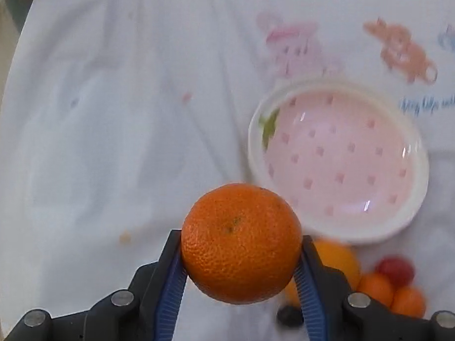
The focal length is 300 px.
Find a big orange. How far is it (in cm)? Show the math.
Pixel: (239, 235)
Edges: (181, 243), (301, 243)
Size in pixels = 301 - 181 = 120 px
Real size ≈ 4.1 cm
Distance from the camera = focal length * real size / size in pixels = 300 * 4.1 / 120 = 10.2 cm
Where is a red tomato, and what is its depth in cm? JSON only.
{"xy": [395, 268], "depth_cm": 23.8}
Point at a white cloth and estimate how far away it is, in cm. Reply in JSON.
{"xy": [145, 61], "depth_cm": 35.0}
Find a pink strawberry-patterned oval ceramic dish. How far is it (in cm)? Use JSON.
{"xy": [329, 145], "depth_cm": 32.6}
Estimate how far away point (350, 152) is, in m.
0.32
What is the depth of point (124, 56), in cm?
35.1
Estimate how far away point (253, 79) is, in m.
0.35
